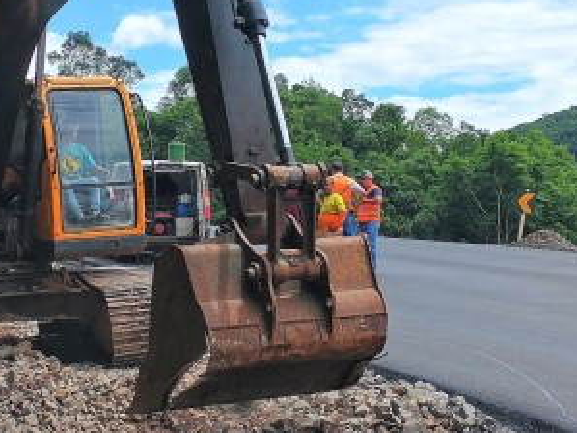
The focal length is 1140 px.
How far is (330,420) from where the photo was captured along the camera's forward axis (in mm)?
7068

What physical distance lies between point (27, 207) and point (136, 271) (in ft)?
4.69

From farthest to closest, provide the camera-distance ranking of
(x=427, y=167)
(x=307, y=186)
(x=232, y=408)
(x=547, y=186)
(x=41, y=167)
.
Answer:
(x=427, y=167) > (x=547, y=186) > (x=41, y=167) > (x=232, y=408) > (x=307, y=186)

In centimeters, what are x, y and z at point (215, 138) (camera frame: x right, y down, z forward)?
(-36, -39, 563)

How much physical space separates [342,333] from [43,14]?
4.16 meters

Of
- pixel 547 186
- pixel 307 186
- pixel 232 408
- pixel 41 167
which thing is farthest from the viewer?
pixel 547 186

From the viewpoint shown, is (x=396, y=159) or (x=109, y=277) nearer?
(x=109, y=277)

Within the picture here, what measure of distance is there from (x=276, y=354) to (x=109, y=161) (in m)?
5.06

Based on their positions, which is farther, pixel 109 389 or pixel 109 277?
pixel 109 277

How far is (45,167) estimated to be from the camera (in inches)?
373

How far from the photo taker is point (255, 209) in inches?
210

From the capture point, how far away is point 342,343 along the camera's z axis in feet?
17.2

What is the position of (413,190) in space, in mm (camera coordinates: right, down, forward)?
(5246, -1100, 48404)

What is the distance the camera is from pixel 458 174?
4374 cm

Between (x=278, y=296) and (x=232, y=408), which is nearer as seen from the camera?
(x=278, y=296)

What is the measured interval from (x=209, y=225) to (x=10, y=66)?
1113 centimetres

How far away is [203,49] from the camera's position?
5.71 metres

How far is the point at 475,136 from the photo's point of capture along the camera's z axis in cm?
5778

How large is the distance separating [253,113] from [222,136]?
0.62 ft

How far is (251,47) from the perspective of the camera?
5579mm

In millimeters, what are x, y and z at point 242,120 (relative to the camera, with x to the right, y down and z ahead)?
(-226, -464, 5544)

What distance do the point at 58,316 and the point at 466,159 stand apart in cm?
3622

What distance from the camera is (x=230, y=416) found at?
300 inches
